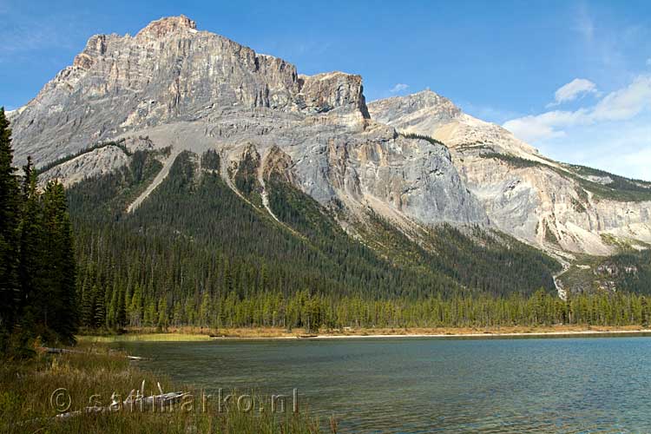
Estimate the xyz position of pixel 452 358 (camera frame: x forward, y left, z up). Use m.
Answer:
(78.19, -17.93, -19.88)

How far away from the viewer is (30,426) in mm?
16578

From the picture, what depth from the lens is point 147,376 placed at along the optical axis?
33656mm

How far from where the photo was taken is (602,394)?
43375 mm

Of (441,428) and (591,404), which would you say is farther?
(591,404)

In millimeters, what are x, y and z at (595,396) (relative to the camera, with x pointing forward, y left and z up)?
(42500, -20652, -13735)

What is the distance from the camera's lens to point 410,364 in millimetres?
67875

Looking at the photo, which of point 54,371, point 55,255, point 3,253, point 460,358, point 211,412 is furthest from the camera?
point 460,358

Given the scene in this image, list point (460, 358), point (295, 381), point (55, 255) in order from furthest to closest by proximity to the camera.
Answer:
point (460, 358)
point (55, 255)
point (295, 381)

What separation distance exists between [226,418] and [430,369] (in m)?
44.5

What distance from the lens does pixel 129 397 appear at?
76.8 feet

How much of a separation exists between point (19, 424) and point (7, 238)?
34.2m

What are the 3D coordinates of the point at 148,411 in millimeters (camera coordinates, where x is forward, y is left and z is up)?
(21891, 6972, -7691)

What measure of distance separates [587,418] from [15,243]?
46.4m

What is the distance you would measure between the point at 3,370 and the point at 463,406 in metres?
27.6

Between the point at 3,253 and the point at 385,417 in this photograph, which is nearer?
the point at 385,417

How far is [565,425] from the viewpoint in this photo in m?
31.8

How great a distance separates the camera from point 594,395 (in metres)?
42.9

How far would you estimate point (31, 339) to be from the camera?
38.8 m

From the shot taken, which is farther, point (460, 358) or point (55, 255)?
point (460, 358)

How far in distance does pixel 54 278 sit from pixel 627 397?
55.9m

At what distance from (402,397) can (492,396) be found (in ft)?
23.5

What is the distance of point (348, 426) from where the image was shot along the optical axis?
30156 millimetres
